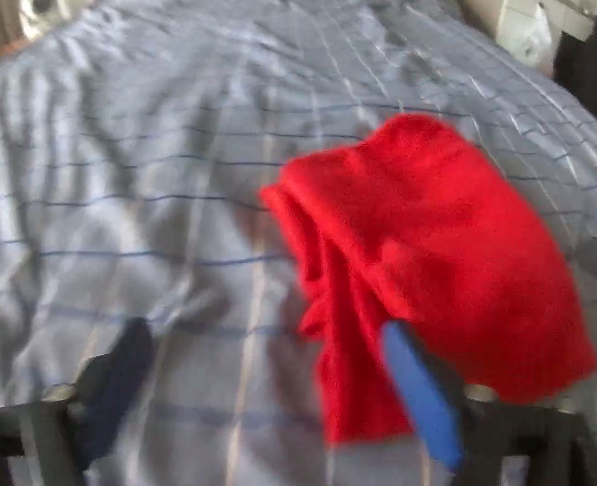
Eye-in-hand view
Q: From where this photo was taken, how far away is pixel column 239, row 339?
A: Around 7.1 inches
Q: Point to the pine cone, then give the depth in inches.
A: This image doesn't seem to have a pine cone in it.
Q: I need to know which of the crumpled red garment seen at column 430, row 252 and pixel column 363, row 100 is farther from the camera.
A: Pixel column 363, row 100
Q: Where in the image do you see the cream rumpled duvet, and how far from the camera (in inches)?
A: I can't find the cream rumpled duvet in this picture.
